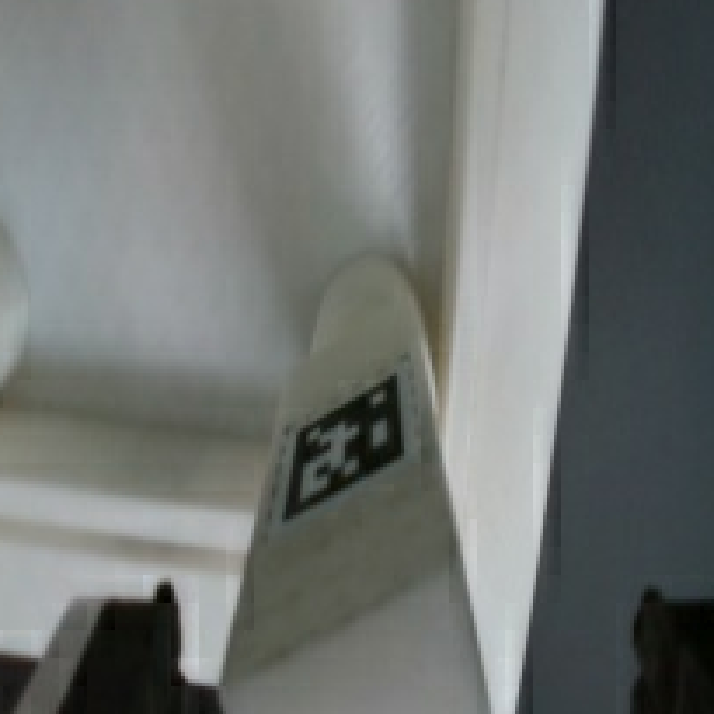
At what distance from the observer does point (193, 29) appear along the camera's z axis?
0.471 feet

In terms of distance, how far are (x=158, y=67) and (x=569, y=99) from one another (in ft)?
0.337

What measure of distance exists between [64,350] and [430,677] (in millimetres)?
135

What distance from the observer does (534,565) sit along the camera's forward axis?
5.62 inches

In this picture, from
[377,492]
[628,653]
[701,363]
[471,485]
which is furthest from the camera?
[628,653]

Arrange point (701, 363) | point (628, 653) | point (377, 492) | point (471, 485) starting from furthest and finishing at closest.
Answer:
point (628, 653), point (701, 363), point (471, 485), point (377, 492)

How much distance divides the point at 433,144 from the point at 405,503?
8.4 cm

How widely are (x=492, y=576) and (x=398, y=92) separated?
2.99 inches

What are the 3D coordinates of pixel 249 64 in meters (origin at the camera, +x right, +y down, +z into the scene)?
(-0.028, -0.043, 0.145)

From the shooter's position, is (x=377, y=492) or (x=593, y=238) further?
(x=593, y=238)

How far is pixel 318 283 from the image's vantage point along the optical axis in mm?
156

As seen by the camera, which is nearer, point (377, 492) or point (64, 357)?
point (377, 492)

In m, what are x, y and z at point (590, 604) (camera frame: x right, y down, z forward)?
(0.075, 0.045, 0.177)

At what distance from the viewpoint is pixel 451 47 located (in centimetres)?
14.3

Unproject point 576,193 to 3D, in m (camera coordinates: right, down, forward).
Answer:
(0.050, -0.021, 0.123)

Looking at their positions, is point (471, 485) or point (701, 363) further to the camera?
point (701, 363)

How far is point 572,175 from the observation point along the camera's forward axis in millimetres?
123

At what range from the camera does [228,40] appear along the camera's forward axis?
0.144m

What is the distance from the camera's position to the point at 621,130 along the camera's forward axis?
0.148 m

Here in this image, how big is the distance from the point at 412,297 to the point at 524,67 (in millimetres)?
44

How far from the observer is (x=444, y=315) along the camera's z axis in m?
0.145

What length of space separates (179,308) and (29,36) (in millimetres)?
54

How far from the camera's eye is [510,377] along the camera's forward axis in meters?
0.132
